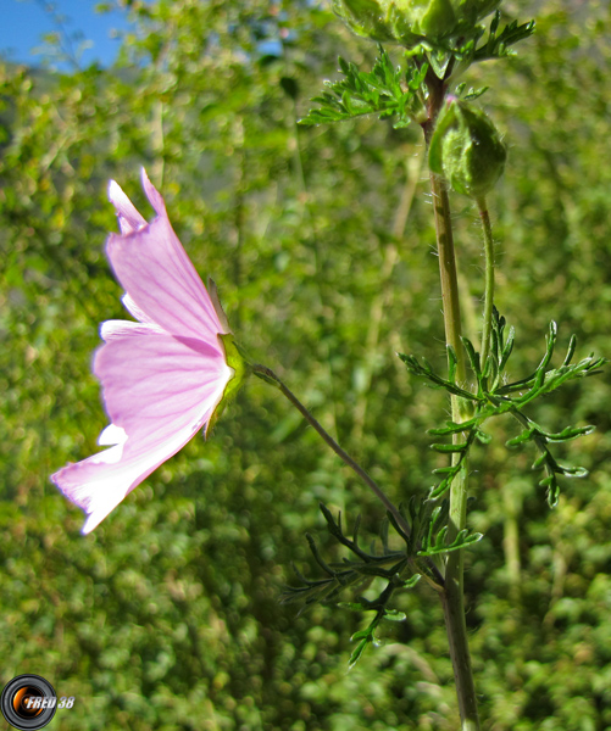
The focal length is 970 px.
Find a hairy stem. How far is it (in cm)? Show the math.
Location: (457, 416)
Opposite edges: (433, 74), (467, 727)
Size in the image = √((467 − 433)² + (727 − 74)²) = 654 px
Real size ≈ 9.1 cm
Distance = focal length × real size / size in the image = 970 × 9.1 / 654 = 13.5 cm
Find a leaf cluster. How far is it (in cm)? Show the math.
Location: (506, 402)
Opposite edges: (414, 373), (599, 370)
Size in the image = √((599 − 414)² + (373 − 370)²) = 185 px
Real size ≈ 2.5 cm
Distance = focal length × real size / size in the image = 970 × 2.5 / 185 = 13.1 cm
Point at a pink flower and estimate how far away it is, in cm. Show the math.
Location: (149, 361)
Opposite edges: (88, 531), (144, 173)
Size in the image = √((144 − 88)² + (531 − 173)²) = 362 px
Real size ≈ 5.1 cm
Distance = focal length × real size / size in the image = 970 × 5.1 / 362 = 13.7 cm
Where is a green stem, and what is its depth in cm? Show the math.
Location: (345, 458)
Opposite edges: (257, 363), (440, 587)
Size in the image = √((440 − 257)² + (587 − 363)²) = 289 px
Real size ≈ 4.4 cm
Distance = focal length × real size / size in the image = 970 × 4.4 / 289 = 14.8 cm
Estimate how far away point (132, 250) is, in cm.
13.6
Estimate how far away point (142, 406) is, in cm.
13.3
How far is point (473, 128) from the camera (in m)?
0.123
